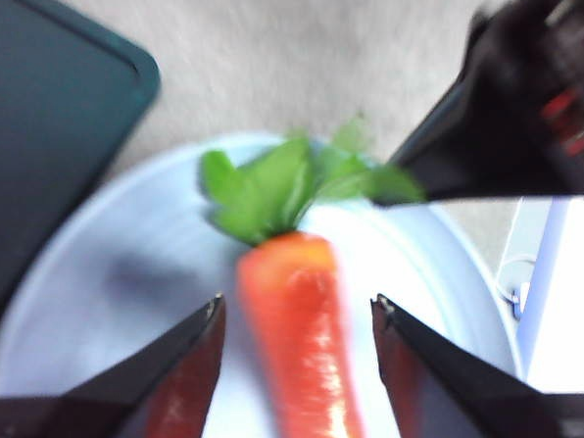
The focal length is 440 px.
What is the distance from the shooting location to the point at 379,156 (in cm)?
29.9

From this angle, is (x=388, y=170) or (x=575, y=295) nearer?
(x=388, y=170)

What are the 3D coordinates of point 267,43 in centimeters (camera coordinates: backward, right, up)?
(-30.7, -1.7, 12.1)

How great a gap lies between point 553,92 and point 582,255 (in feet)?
0.757

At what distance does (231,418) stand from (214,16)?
30.1 cm

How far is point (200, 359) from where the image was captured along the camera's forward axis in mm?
97

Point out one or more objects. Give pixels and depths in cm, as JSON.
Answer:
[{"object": "carrot", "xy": [298, 348], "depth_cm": 11.5}]

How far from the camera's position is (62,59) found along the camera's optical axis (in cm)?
26.3

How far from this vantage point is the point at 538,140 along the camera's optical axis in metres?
0.138

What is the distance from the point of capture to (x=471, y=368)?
3.09 inches

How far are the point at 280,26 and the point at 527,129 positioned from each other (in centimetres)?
22.0

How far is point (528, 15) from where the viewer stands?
0.125 metres

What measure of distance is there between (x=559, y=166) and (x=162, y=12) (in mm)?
260

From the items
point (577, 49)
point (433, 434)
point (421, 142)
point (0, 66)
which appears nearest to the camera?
point (433, 434)

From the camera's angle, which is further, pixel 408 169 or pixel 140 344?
pixel 140 344

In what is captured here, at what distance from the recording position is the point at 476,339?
0.878ft

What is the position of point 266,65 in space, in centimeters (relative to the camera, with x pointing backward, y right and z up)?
(-30.2, -1.7, 10.4)

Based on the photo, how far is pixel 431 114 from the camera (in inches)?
6.79
